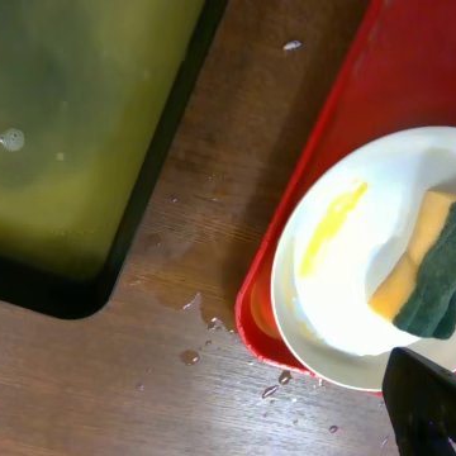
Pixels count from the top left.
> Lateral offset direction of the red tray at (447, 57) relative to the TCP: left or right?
Aligning the TCP with the red tray at (447, 57) requires a shift to the right.
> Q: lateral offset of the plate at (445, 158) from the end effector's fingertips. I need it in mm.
To be in line with the plate at (445, 158), the fingertips should slide 169 mm right.
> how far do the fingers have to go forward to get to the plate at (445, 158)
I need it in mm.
Counting only the direction the gripper points, the plate at (445, 158) is ahead of the jaw tips by 188 mm.
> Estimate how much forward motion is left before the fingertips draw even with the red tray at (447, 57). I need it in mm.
Along where the gripper points, the separation between its tips and the red tray at (447, 57) is 198 mm.
